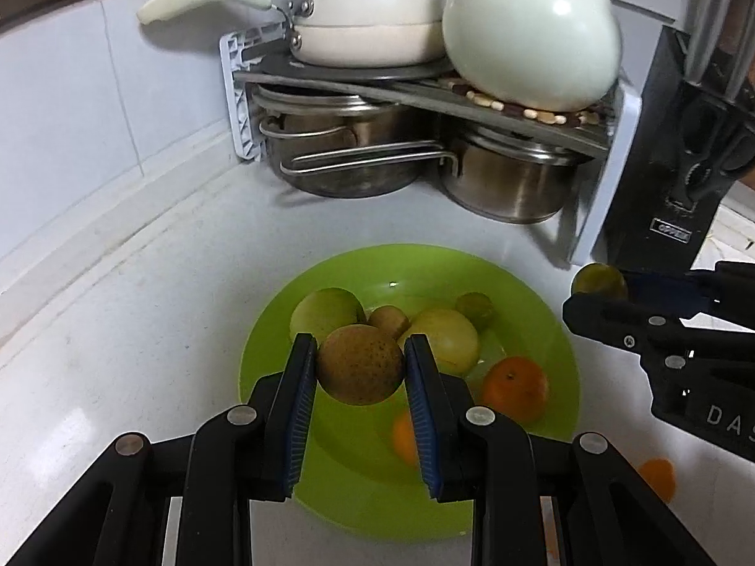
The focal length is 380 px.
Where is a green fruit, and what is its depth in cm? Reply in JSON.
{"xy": [321, 312], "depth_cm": 22.1}
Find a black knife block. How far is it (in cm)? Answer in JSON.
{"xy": [651, 234], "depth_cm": 26.0}
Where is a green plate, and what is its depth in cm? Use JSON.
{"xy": [352, 482], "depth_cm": 17.6}
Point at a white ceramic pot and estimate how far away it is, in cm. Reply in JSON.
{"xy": [531, 27], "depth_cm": 20.9}
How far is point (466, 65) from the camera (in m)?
0.264
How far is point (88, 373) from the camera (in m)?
0.229
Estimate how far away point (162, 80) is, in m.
0.333
